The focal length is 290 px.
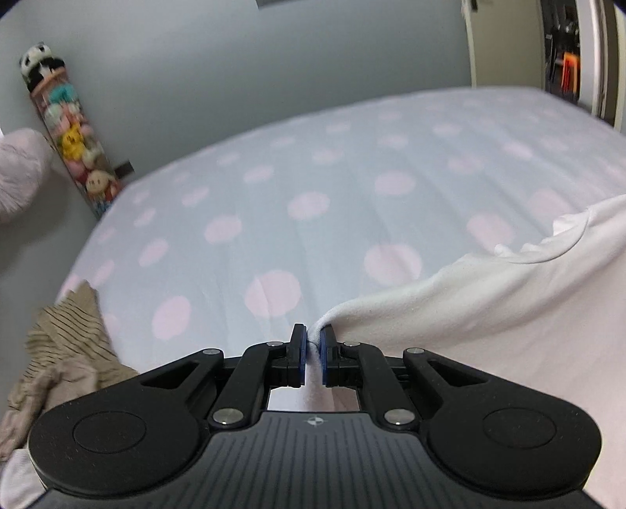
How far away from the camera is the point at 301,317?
0.30 meters

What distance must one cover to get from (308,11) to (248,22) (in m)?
0.32

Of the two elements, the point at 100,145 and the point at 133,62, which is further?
the point at 100,145

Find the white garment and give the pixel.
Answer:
[489,305]

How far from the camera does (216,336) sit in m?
0.30

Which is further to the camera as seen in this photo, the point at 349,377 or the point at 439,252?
the point at 439,252

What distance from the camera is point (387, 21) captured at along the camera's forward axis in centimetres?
115.7

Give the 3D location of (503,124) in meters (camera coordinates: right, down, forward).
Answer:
(0.435, -0.311, 0.512)

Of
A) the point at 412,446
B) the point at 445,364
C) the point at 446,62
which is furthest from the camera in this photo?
the point at 446,62

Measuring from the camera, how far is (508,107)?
1.917 feet

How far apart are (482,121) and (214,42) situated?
1.40 meters

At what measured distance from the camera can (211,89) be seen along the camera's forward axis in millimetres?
1335

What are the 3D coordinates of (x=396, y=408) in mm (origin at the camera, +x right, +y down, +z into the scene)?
(20, 36, 62)

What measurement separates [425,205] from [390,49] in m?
1.44

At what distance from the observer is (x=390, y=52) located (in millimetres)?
1280

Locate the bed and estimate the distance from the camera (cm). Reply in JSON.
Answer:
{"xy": [352, 176], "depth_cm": 47.1}

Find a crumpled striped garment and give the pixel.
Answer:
[67,345]

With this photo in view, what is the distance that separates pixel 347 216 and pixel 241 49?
141.5cm

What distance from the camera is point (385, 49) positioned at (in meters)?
1.27

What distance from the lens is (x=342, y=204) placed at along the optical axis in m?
0.42
